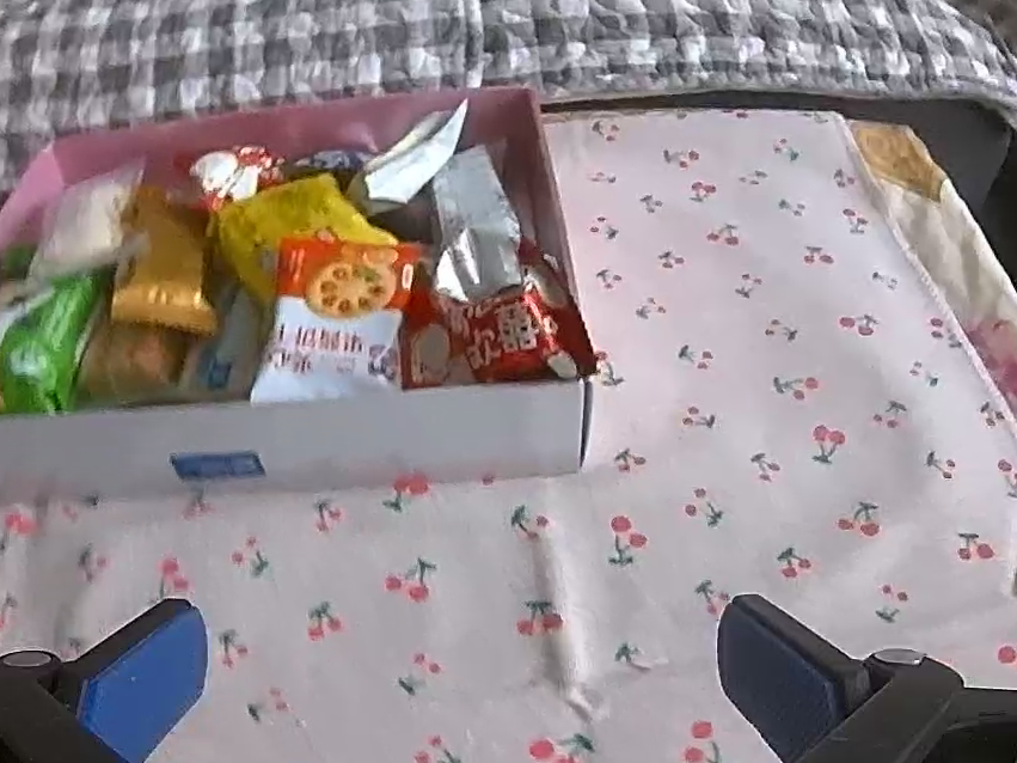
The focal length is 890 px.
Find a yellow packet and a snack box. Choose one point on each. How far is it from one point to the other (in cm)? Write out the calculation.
Yellow packet: at (306, 206), depth ≈ 34.0 cm
Snack box: at (506, 427), depth ≈ 28.5 cm
Difference across the image ≈ 11.2 cm
Depth difference = 34.0 - 28.5 = 5.5 cm
Total distance = sqrt(difference across the image^2 + depth difference^2) = sqrt(11.2^2 + 5.5^2) = 12.5 cm
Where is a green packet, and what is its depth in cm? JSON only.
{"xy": [20, 352], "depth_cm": 30.1}
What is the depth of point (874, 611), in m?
0.256
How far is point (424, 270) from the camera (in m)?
0.317
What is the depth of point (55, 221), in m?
0.336
